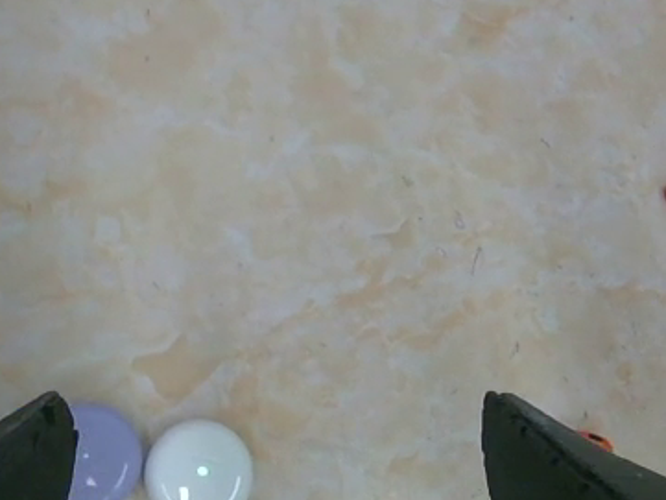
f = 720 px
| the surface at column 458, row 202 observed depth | 43.6 centimeters |
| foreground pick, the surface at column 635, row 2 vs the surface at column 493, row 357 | the surface at column 493, row 357 |
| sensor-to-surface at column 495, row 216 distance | 44.0 centimeters |
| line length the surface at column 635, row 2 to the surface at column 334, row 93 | 26.2 centimeters |
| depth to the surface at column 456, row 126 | 45.8 centimeters |
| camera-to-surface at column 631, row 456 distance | 40.6 centimeters |
